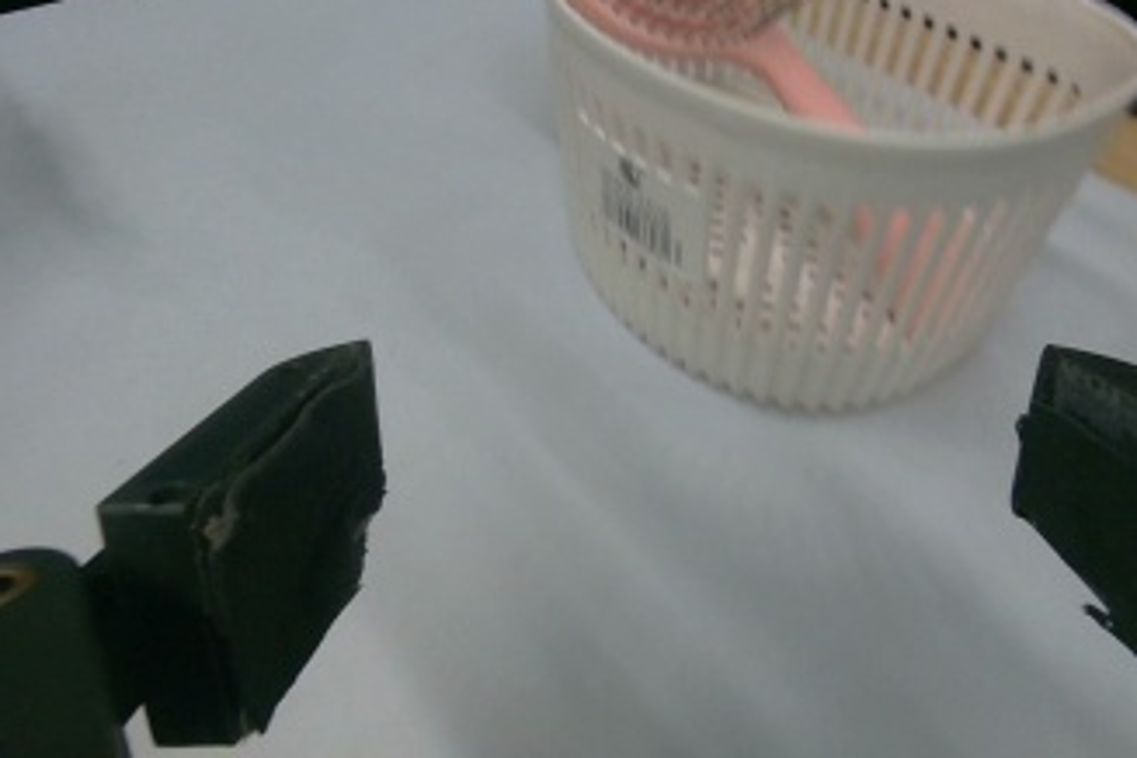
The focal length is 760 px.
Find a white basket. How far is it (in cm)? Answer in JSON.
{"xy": [808, 252], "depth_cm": 17.8}
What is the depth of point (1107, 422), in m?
0.077
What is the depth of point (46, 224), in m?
0.281
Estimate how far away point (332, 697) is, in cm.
17.4
